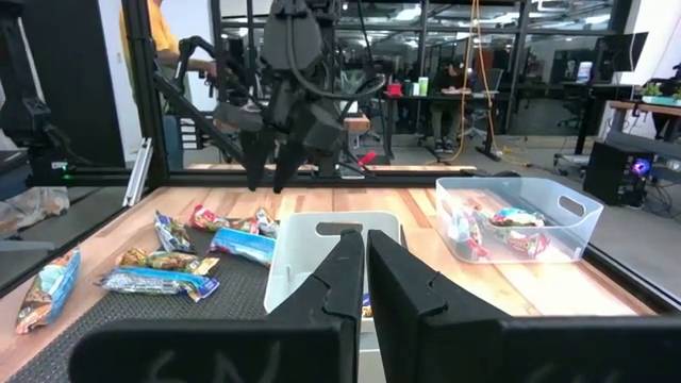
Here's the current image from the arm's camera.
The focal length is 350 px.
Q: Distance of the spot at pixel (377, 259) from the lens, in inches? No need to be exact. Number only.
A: 3
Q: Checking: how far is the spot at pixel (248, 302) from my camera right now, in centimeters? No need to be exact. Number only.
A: 38
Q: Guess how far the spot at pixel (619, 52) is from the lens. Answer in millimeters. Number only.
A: 3463
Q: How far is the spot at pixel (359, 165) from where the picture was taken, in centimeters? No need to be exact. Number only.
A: 81
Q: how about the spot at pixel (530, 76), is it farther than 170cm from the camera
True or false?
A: true
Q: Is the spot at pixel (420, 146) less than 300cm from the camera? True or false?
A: false
